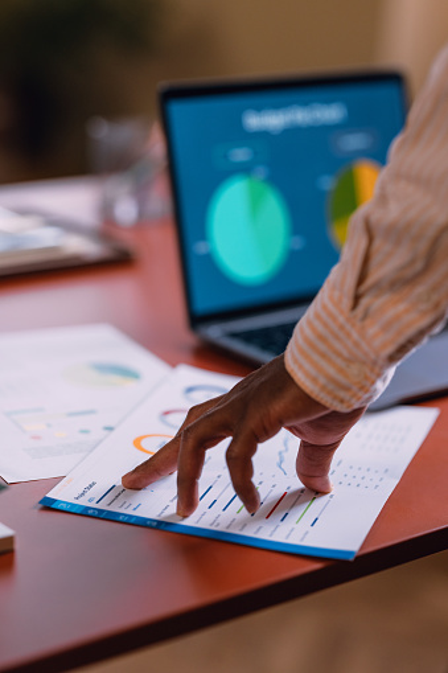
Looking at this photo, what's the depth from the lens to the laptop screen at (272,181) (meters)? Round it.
1.31 m
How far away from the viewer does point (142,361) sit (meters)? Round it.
1.19 m
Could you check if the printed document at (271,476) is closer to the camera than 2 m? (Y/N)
Y
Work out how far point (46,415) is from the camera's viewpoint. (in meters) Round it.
1.05 m
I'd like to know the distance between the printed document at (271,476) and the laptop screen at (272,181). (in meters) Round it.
0.42 m
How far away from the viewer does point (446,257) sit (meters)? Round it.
0.83 m
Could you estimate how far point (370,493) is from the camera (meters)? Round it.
0.95 m
